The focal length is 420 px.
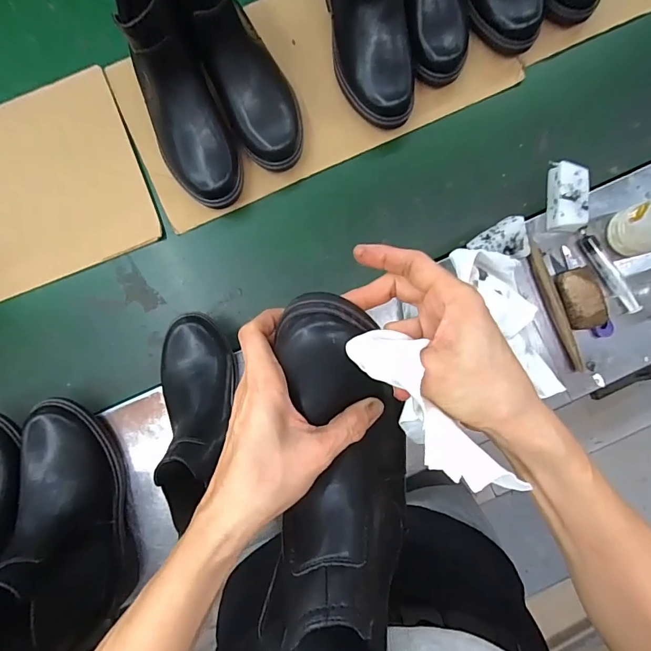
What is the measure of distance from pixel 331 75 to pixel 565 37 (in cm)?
32.5

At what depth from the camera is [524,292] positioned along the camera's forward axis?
0.53 meters

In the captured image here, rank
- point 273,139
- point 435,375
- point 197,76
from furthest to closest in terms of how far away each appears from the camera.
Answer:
point 273,139 > point 197,76 > point 435,375

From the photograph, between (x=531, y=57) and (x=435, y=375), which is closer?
(x=435, y=375)

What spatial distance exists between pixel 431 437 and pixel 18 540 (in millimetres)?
444

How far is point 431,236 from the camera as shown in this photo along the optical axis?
0.55 meters

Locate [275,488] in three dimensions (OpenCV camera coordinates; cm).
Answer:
(-2.8, 9.3, 23.7)

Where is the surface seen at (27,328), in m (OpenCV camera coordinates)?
(-0.402, 0.004, 0.562)

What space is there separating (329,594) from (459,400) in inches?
4.83

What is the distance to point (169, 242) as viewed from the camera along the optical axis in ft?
1.83

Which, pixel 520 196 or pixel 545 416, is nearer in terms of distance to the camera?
pixel 545 416

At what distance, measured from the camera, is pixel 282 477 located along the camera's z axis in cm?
24.0

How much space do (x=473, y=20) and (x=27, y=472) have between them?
0.78 m

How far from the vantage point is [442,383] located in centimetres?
22.3

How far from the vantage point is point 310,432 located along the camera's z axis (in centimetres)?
26.0

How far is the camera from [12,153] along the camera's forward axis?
0.59 meters

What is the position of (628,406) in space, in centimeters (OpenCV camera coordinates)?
(95.4, 25.6, 131.7)

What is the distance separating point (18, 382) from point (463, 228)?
62.7 centimetres

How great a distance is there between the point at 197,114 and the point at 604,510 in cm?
54.3

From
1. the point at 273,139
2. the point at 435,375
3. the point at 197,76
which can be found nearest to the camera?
the point at 435,375

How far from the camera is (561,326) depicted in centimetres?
51.5

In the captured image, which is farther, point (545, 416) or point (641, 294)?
point (641, 294)

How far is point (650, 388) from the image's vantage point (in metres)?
1.32
